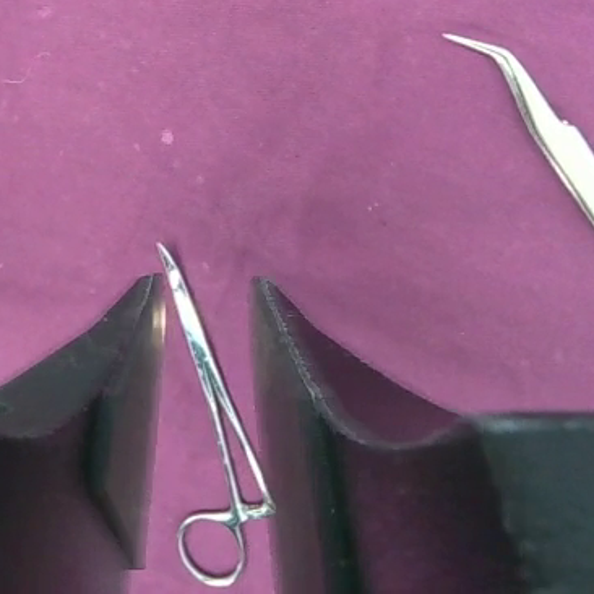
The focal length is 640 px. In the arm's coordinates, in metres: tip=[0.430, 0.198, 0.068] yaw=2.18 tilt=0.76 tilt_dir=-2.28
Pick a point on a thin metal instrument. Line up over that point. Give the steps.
Thin metal instrument: at (242, 512)
Where the gripper would land: (246, 248)
Error right in the image ~ -0.001 m
Error up in the image ~ -0.093 m
Image right, in the arm's axes = (cos(yaw), sin(yaw)) = (cos(2.18), sin(2.18)) = (-0.572, 0.820)
Image up, in the arm's axes = (-sin(yaw), cos(yaw)) = (-0.820, -0.572)
Move = error right * image right + error up * image up = -0.001 * (-0.572, 0.820) + (-0.093) * (-0.820, -0.572) = (0.077, 0.052) m
New position = tip + move = (0.430, 0.198) + (0.077, 0.052) = (0.507, 0.250) m
Distance to move = sqrt(0.077**2 + 0.052**2) = 0.093 m
Lined up already (within 0.02 m)? 0.093 >= 0.02, so no
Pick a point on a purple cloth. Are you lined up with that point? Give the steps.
Purple cloth: at (167, 26)
Where the gripper would land: (246, 248)
Error right in the image ~ -0.024 m
Error up in the image ~ 0.067 m
Image right, in the arm's axes = (cos(yaw), sin(yaw)) = (cos(2.18), sin(2.18)) = (-0.572, 0.820)
Image up, in the arm's axes = (-sin(yaw), cos(yaw)) = (-0.820, -0.572)
Move = error right * image right + error up * image up = -0.024 * (-0.572, 0.820) + 0.067 * (-0.820, -0.572) = (-0.041, -0.058) m
New position = tip + move = (0.430, 0.198) + (-0.041, -0.058) = (0.389, 0.140) m
Distance to move = sqrt((-0.041)**2 + (-0.058)**2) = 0.071 m
Lined up (within 0.02 m)? 0.071 >= 0.02, so no
